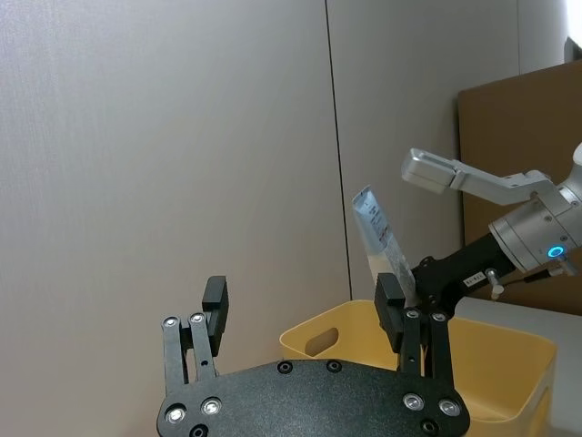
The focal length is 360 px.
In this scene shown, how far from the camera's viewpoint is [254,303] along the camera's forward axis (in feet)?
1.593

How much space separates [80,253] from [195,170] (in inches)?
5.92

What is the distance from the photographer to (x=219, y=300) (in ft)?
0.545

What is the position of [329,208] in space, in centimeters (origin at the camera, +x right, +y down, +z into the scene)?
(6.4, -1.8, 58.3)

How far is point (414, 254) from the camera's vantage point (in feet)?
2.489

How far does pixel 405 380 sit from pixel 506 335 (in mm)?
429

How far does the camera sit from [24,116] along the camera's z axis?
1.019 feet

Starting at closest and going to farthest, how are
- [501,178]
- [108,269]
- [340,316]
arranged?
1. [501,178]
2. [108,269]
3. [340,316]

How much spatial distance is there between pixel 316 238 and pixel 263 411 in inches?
17.77

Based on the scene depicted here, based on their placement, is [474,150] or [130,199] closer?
[130,199]

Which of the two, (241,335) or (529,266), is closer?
(529,266)

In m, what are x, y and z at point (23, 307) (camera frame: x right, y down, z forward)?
(-0.237, 0.077, 0.314)

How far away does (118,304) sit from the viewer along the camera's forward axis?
1.207ft

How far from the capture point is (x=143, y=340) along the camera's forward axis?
0.386m

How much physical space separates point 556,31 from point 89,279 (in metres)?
1.735

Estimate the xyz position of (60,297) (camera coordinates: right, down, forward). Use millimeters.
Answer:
(-216, 73, 333)

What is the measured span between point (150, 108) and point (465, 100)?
0.729 metres

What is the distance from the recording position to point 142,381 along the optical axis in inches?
15.20

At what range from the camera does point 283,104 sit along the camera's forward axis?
0.509 m

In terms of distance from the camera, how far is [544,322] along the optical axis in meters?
0.732

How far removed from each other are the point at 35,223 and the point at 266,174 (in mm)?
272

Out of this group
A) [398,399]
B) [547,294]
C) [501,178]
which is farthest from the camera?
[547,294]

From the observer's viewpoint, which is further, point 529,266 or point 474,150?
point 474,150
